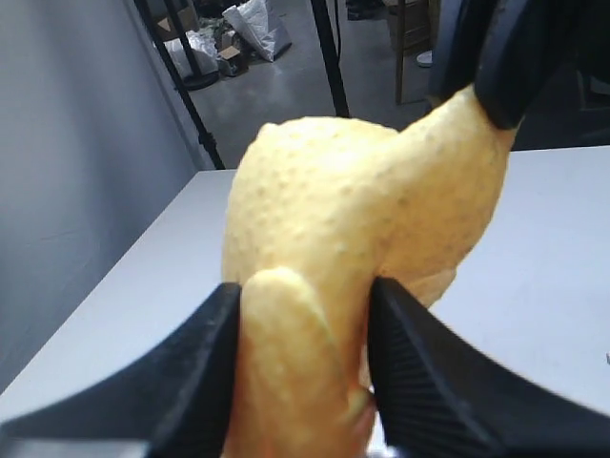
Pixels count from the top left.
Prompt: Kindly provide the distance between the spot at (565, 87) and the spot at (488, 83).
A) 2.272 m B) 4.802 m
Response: A)

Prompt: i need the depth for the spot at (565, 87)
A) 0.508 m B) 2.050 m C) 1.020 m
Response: B)

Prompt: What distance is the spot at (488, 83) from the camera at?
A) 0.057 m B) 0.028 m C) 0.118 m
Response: C)

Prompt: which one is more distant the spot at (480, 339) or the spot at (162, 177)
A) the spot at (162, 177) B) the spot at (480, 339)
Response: A)

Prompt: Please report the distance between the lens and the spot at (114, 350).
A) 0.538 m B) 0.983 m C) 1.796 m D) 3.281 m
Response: A)

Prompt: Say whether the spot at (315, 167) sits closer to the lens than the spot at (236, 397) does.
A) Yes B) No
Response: B)

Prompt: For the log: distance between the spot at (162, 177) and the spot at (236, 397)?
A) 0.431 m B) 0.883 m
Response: B)

